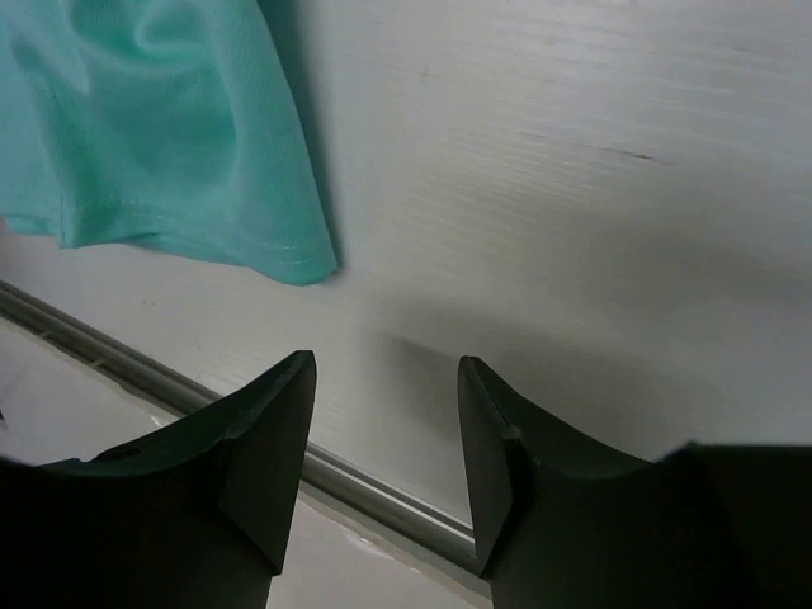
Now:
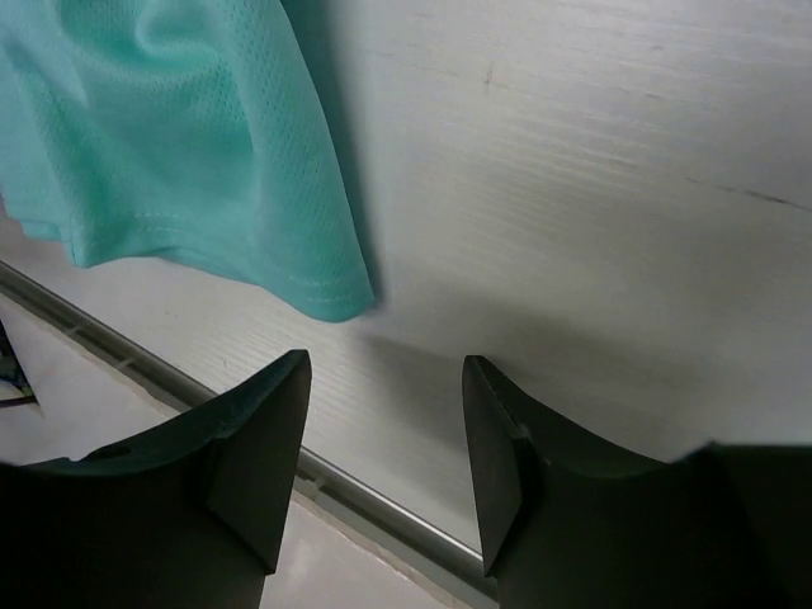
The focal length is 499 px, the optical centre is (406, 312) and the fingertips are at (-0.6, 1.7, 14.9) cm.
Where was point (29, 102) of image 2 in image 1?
[31, 96]
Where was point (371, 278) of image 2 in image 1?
[333, 246]
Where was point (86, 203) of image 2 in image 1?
[78, 189]
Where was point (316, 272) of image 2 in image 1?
[286, 237]
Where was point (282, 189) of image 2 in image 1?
[258, 163]
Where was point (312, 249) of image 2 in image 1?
[283, 216]
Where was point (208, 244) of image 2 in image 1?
[188, 227]
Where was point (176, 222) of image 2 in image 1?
[160, 209]
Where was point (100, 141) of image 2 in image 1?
[94, 133]
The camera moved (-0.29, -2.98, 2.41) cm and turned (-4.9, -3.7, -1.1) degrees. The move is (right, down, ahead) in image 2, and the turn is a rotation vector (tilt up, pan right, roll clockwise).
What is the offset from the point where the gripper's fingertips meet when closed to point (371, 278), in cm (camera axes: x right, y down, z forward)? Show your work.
In image 1: (333, 246)
Lens distortion: small
With the camera's turn undone = (333, 246) rotated by (4.9, 3.7, 1.1) degrees = (367, 202)
Shift in y = 202 − 278 = -76 px
Pixels from centre = 202 − 312 = -110 px
Depth = (focal length × move down − pixels from centre × move ahead) / shift = (499 × (-2.98) − (-110) × 2.41) / (-76) = (-1487.02 − (-265.1)) / (-76) = -1221.92 / (-76) = 16.1 cm
Right of the camera = (x − centre x) × depth / focal length = (371 − 406) × 16.1 / 499 = -1.1 cm
Down from the camera = (y − centre y) × depth / focal length = (278 − 312) × 16.1 / 499 = -1.1 cm
Offset = (right, down, depth) − fingertips = (-1.1, -1.1, 16.1) − (-0.6, 1.7, 14.9) = (-0.5, -2.8, 1.2) cm
Is that point where the fingertips would close? no
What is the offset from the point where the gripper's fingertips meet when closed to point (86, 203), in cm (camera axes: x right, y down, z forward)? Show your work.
In image 1: (78, 189)
Lens distortion: small
With the camera's turn undone = (78, 189) rotated by (4.9, 3.7, 1.1) degrees = (118, 143)
Shift in y = 143 − 203 = -60 px
Pixels from centre = 143 − 312 = -169 px
Depth = (focal length × move down − pixels from centre × move ahead) / shift = (499 × (-2.98) − (-169) × 2.41) / (-60) = (-1487.02 − (-407.29)) / (-60) = -1079.73 / (-60) = 18.0 cm
Right of the camera ≈ -11.7 cm
Down from the camera ≈ -4.0 cm
Offset = (right, down, depth) − fingertips = (-11.7, -4.0, 18.0) − (-0.6, 1.7, 14.9) = (-11.1, -5.7, 3.1) cm
Is that point where the fingertips would close? no
